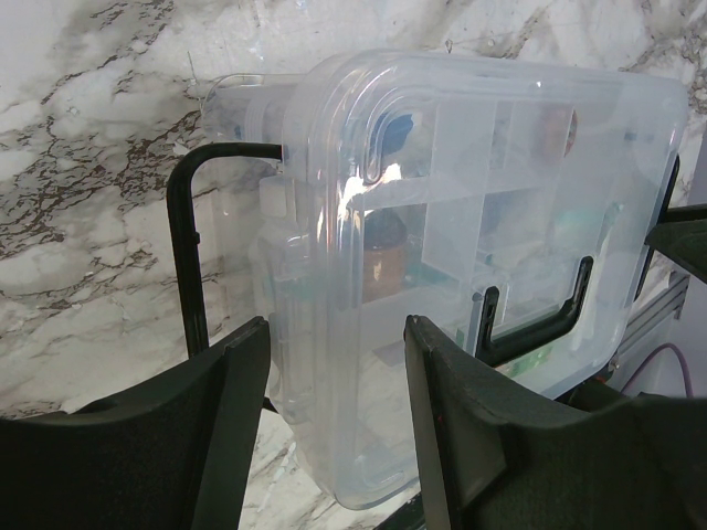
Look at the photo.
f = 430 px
fingertips to the lid, forward component along the gripper's pointing direction only?
Answer: 30 mm.
How far is the black handle at x=499, y=350 from where the fingertips are?
Answer: 77 mm.
How far laterally do the gripper fingers have to travel to be aligned with the lid?
Answer: Right by 48 mm.
